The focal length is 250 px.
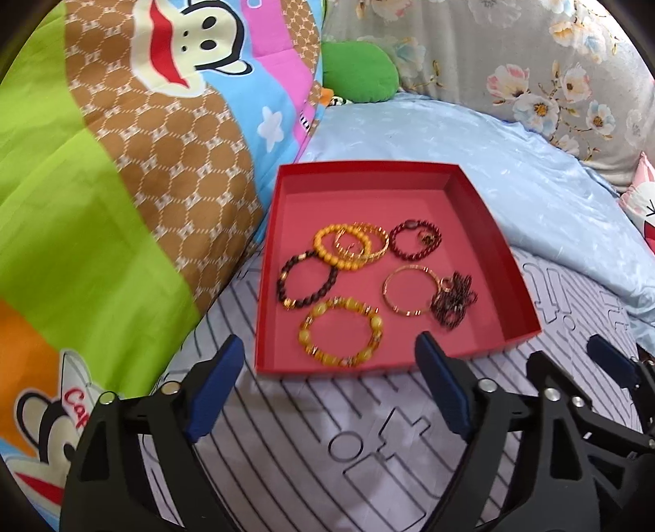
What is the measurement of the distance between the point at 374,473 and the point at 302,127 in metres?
0.474

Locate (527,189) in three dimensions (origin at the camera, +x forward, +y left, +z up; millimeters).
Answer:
(369, -401, 155)

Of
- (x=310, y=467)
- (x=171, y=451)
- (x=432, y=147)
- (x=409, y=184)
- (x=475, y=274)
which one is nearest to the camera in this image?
(x=171, y=451)

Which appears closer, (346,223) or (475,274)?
(475,274)

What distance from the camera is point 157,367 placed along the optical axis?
0.181m

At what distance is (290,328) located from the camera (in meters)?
0.222

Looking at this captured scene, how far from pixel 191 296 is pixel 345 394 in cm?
16.3

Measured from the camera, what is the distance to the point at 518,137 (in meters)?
0.615

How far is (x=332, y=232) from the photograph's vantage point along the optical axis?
0.286 meters

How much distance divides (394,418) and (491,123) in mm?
985

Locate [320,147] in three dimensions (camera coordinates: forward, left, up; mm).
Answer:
(411, 12, 209)

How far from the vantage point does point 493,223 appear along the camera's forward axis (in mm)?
232

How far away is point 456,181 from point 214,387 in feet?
1.145

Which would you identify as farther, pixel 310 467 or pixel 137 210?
pixel 137 210

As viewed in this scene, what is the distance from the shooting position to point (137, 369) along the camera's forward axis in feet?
0.545

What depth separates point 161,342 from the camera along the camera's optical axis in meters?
0.185

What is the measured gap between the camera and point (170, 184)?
194mm
